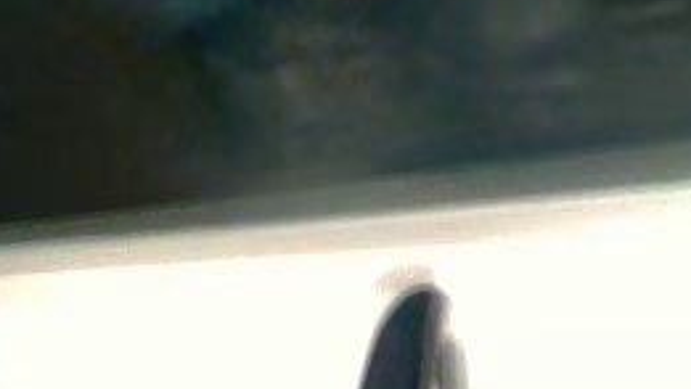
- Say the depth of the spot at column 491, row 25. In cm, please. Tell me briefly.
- The spot at column 491, row 25 sits about 108.4 cm away.
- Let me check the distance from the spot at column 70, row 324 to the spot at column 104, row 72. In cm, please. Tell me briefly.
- Estimated: 38.7 cm.
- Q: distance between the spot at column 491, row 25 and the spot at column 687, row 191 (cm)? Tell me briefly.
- Best guess: 64.1 cm.
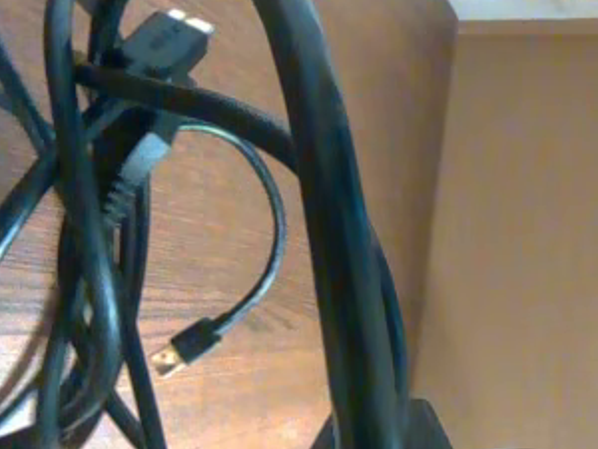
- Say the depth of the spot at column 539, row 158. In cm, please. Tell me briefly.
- The spot at column 539, row 158 sits about 76.9 cm away.
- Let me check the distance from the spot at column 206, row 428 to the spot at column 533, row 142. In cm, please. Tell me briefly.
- Estimated: 54.2 cm.
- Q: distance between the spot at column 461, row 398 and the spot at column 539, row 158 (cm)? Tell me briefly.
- Best guess: 31.1 cm.
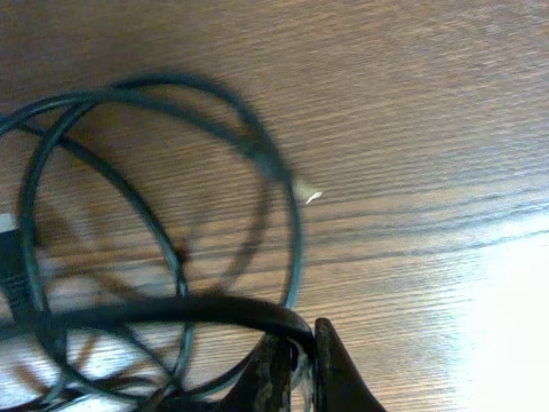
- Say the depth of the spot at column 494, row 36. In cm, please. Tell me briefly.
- The spot at column 494, row 36 sits about 14.1 cm away.
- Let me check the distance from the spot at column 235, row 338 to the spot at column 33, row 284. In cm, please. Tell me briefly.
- Estimated: 10.8 cm.
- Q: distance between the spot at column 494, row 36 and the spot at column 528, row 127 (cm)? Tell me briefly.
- Best guess: 4.0 cm.
